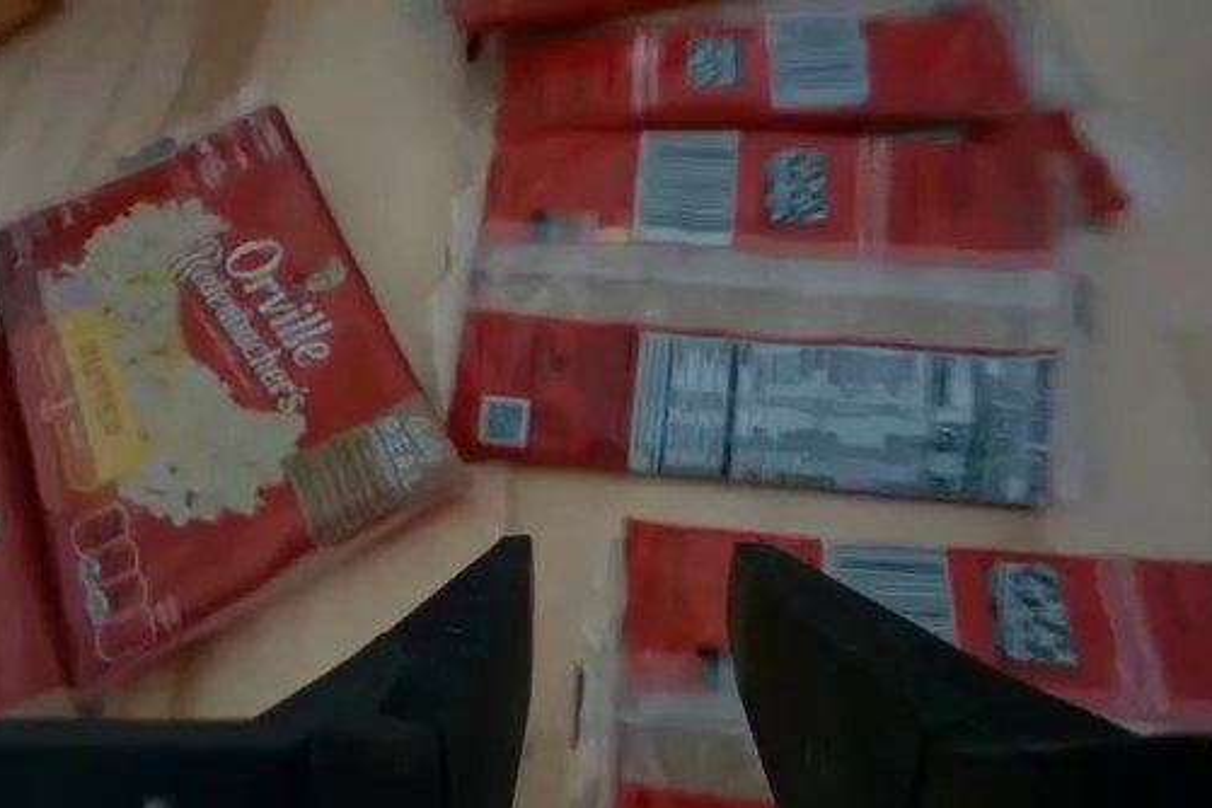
Estimate depth: the popcorn bag seen at (240, 446).
8.2 inches
Width of the popcorn bag seen at (240, 446) greater than 1.6 inches?
yep
